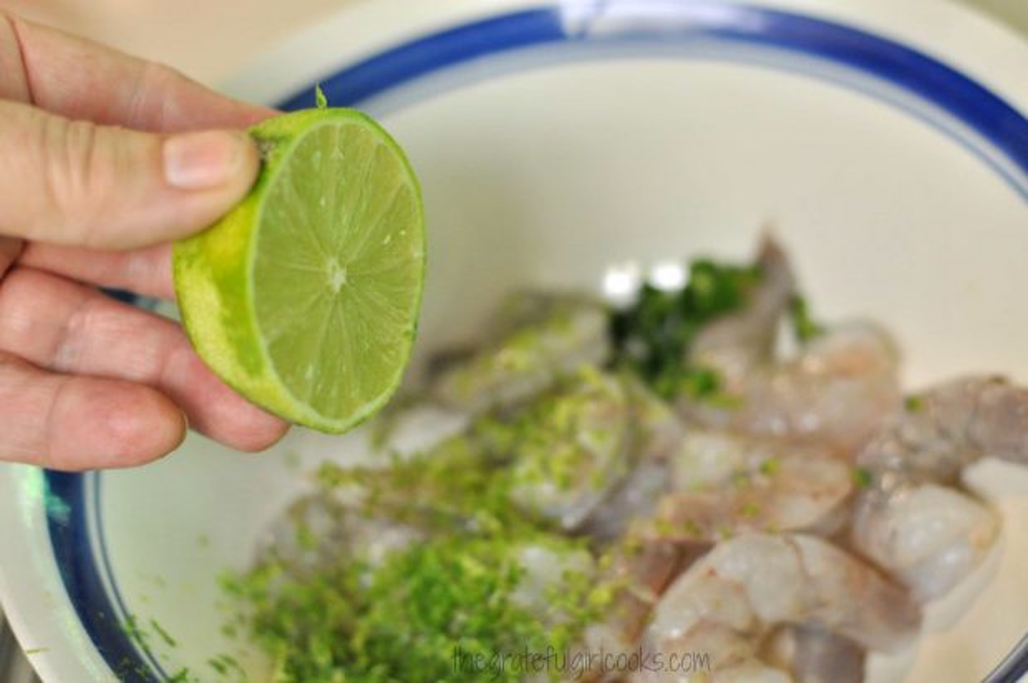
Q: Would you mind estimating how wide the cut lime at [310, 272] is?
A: Around 4.6 cm, I'd say.
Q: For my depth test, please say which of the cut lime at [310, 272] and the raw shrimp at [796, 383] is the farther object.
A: The raw shrimp, by depth.
